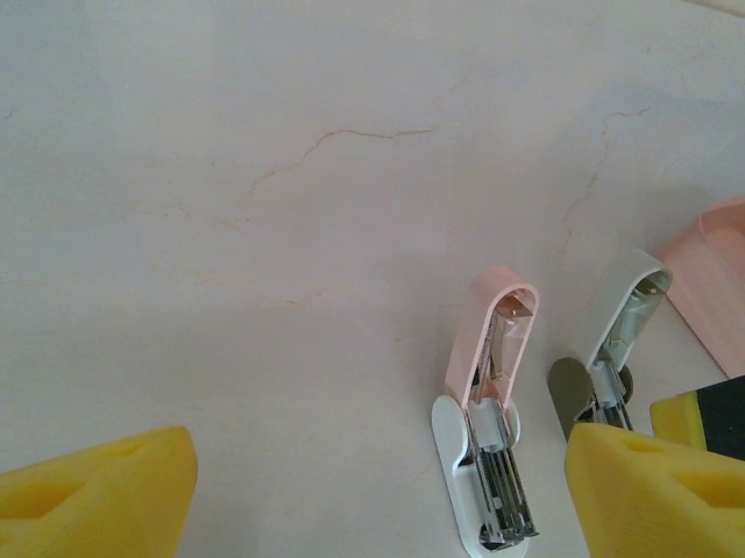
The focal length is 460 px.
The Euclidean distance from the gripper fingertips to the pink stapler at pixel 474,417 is 10 cm.
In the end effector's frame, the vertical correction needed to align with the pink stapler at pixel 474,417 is 6 cm down.
